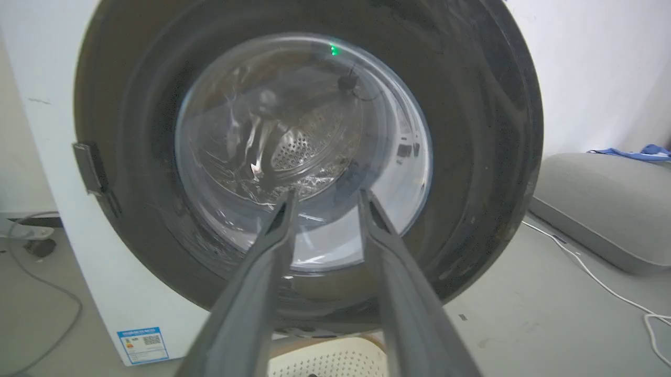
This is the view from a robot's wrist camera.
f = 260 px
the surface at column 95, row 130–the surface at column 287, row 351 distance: 42.7 centimeters
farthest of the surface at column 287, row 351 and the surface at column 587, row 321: The surface at column 587, row 321
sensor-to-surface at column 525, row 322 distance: 72.2 centimeters
